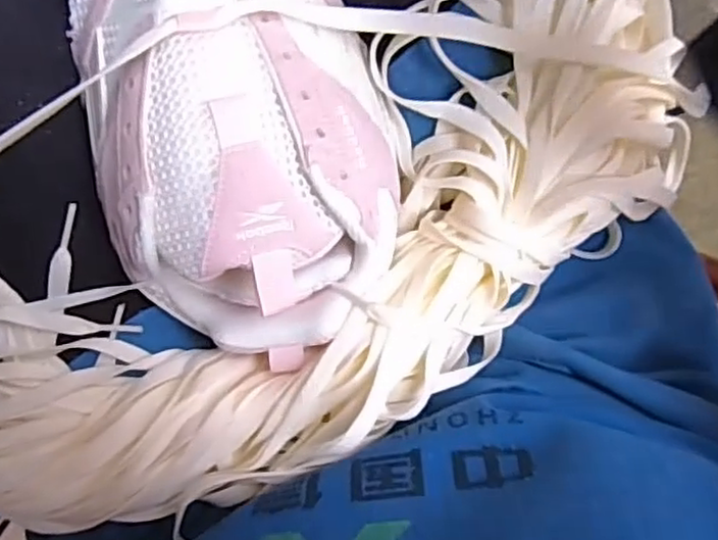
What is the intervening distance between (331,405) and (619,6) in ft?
0.656

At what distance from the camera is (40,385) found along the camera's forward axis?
292mm

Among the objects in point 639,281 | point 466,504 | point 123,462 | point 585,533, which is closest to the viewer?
point 585,533

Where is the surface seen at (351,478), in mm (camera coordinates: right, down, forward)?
(-4, 83, 278)

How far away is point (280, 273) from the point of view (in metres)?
0.257

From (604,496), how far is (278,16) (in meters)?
0.204

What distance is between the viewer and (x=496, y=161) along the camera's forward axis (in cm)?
30.0

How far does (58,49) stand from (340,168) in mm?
134

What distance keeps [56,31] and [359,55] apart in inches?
5.04

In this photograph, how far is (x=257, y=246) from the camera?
0.251 metres

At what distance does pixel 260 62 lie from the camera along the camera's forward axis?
25.5 centimetres

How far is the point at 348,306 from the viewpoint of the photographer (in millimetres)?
300

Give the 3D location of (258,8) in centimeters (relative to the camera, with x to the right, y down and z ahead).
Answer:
(-3.8, -9.7, 25.8)

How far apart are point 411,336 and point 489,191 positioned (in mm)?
70

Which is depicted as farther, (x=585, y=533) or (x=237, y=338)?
(x=237, y=338)

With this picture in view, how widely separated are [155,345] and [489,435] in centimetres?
14.9

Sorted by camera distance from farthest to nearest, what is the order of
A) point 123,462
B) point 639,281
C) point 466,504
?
point 639,281
point 123,462
point 466,504

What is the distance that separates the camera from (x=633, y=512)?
0.233 m

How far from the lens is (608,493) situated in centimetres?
24.2

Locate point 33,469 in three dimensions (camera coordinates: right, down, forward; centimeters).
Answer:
(-14.4, 8.8, 29.2)

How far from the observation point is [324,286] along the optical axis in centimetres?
30.9

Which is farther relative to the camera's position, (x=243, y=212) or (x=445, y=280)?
(x=445, y=280)

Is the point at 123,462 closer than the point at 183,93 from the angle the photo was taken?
No
